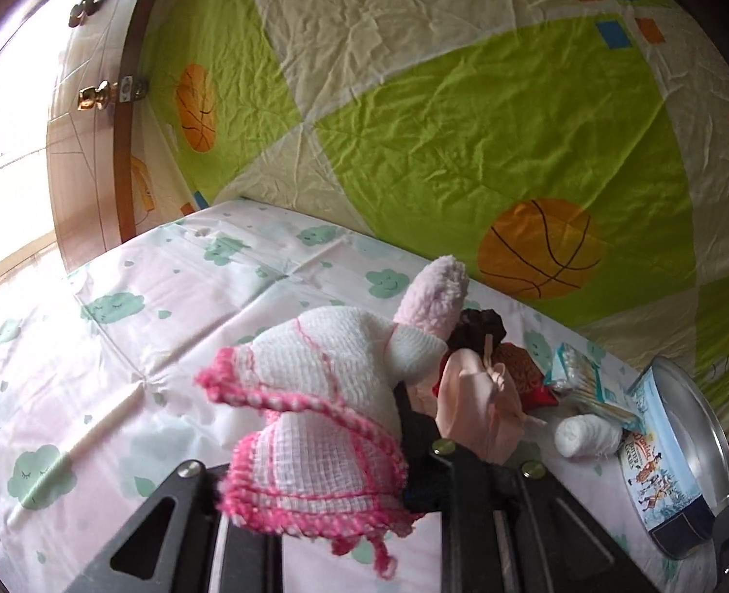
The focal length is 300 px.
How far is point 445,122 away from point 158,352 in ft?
1.090

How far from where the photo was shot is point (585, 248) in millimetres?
267

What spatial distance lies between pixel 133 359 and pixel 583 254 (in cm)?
44.1

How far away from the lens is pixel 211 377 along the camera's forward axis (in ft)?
0.241

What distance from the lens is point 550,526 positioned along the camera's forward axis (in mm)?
43

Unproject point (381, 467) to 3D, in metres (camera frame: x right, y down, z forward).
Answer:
(0.005, 0.044, 0.068)

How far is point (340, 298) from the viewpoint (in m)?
0.276

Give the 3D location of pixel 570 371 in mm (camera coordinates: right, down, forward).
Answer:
(169, 58, 194)

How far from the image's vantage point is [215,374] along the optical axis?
7.4 centimetres

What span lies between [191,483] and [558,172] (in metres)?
0.356

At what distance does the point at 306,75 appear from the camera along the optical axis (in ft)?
0.919

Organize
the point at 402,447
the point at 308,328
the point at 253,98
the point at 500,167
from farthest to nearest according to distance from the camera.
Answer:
the point at 253,98, the point at 500,167, the point at 308,328, the point at 402,447

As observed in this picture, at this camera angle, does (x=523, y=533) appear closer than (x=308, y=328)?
Yes

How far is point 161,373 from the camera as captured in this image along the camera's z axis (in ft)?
0.523

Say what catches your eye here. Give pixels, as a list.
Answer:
- bed (103, 373)

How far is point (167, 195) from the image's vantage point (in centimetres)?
51.6

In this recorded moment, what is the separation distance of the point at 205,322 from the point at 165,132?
50.1cm

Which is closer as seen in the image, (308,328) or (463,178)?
(308,328)
